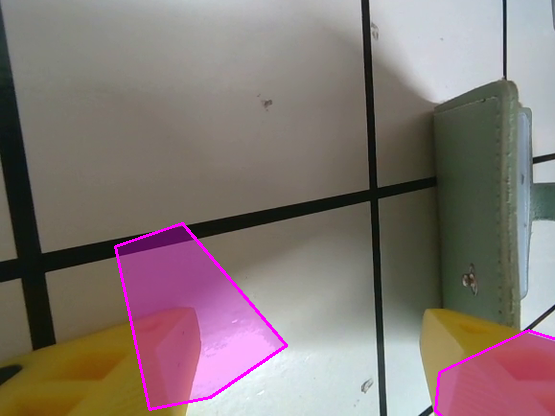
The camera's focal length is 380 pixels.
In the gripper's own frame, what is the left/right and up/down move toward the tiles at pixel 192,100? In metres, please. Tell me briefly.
Go 0.029m to the left and 0.050m up.
